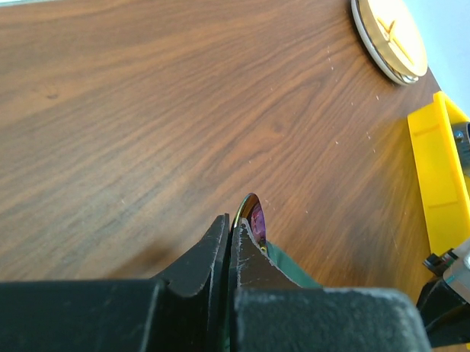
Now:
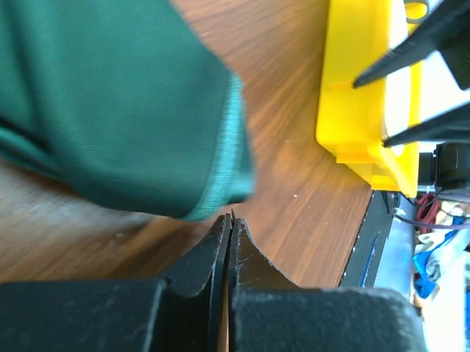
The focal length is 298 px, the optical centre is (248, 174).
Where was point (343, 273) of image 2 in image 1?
out of view
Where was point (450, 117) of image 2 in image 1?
out of view
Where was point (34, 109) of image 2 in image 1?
out of view
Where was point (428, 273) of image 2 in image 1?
out of view
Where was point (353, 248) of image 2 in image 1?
out of view
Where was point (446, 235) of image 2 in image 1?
out of view
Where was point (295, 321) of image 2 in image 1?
on the gripper
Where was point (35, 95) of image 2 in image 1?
out of view
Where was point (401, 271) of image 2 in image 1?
out of view
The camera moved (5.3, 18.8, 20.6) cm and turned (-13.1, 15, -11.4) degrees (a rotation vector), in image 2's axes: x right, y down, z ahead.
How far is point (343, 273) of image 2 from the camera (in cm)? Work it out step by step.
Match in image 1: out of view, so can't triangulate
Estimated depth ≈ 35.5 cm
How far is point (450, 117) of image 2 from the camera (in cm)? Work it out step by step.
Match in image 1: out of view, so can't triangulate
Estimated depth ≈ 18.9 cm
